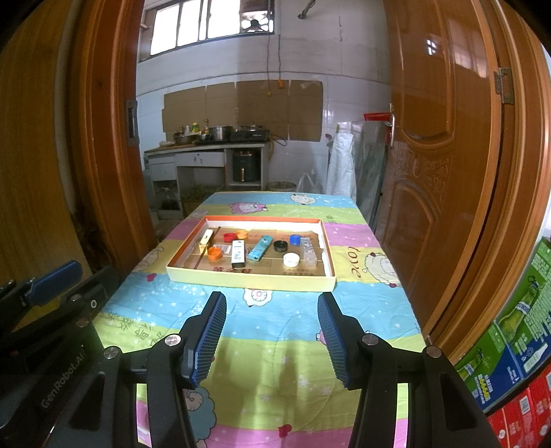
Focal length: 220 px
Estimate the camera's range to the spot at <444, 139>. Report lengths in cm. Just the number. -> 51.8
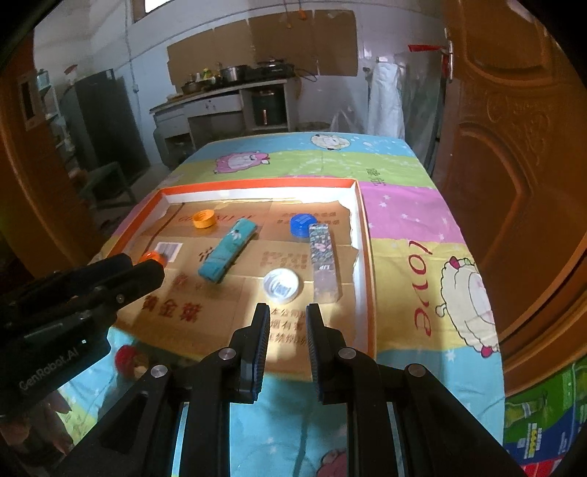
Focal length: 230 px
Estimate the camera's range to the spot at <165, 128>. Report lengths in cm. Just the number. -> 151.9
